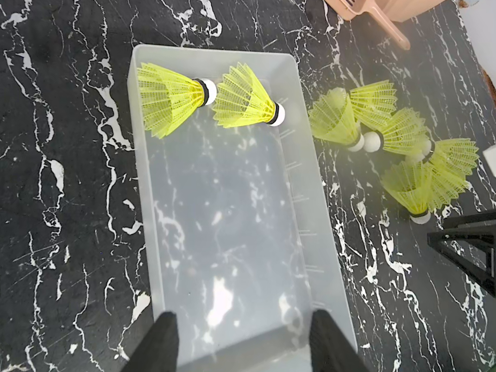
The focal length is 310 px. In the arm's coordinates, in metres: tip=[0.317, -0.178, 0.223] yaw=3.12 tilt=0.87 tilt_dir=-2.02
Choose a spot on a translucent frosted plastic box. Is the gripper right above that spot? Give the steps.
Translucent frosted plastic box: pixel (239, 236)
Going straight down, the gripper lands at: (141, 280)
Error right in the image ≈ 0.093 m
Error up in the image ≈ 0.037 m
Image right, in the arm's axes = (cos(yaw), sin(yaw)) = (cos(3.12), sin(3.12)) = (-1.000, 0.022)
Image up, in the arm's axes = (-sin(yaw), cos(yaw)) = (-0.022, -1.000)
Move = error right * image right + error up * image up = 0.093 * (-1.000, 0.022) + 0.037 * (-0.022, -1.000) = (-0.094, -0.035) m
Goal = tip + move = (0.317, -0.178) + (-0.094, -0.035) = (0.223, -0.213) m
Distance to move = sqrt((-0.094)^2 + (-0.035)^2) = 0.100 m
Lined up (within 0.02 m)? 0.100 >= 0.02, so no
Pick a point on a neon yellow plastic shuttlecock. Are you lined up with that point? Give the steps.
Neon yellow plastic shuttlecock: pixel (374, 98)
Going straight down, the gripper lands at: (141, 280)
Error right in the image ≈ 0.264 m
Error up in the image ≈ 0.200 m
Image right, in the arm's axes = (cos(yaw), sin(yaw)) = (cos(3.12), sin(3.12)) = (-1.000, 0.022)
Image up, in the arm's axes = (-sin(yaw), cos(yaw)) = (-0.022, -1.000)
Move = error right * image right + error up * image up = 0.264 * (-1.000, 0.022) + 0.200 * (-0.022, -1.000) = (-0.268, -0.194) m
Goal = tip + move = (0.317, -0.178) + (-0.268, -0.194) = (0.049, -0.372) m
Distance to move = sqrt((-0.268)^2 + (-0.194)^2) = 0.331 m
Lined up (within 0.02 m)? 0.331 >= 0.02, so no
